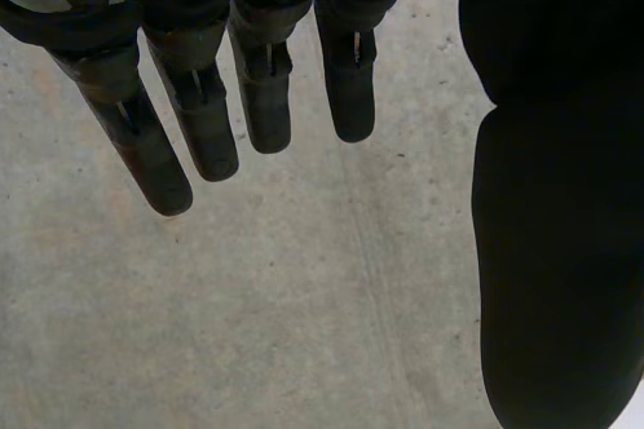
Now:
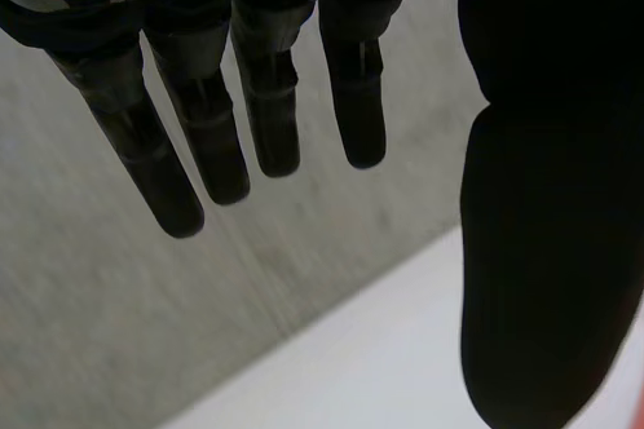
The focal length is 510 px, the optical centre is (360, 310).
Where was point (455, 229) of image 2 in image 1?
hidden
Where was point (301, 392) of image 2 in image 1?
out of view
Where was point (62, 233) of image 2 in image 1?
[257, 316]
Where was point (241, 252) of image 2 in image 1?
[394, 366]
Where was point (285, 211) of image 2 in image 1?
[443, 338]
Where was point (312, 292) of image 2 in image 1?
[447, 418]
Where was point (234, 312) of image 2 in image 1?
[373, 417]
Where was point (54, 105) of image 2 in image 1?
[284, 216]
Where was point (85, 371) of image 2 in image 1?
out of view
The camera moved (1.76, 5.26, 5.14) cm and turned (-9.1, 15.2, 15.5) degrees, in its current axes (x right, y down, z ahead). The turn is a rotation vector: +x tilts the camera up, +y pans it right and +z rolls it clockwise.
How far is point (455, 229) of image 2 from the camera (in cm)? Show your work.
Same point in image 1: hidden, so can't triangulate
Depth by eye ≈ 83.0 cm
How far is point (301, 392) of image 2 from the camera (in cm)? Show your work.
Same point in image 1: out of view, so can't triangulate
Depth by eye ≈ 54.1 cm
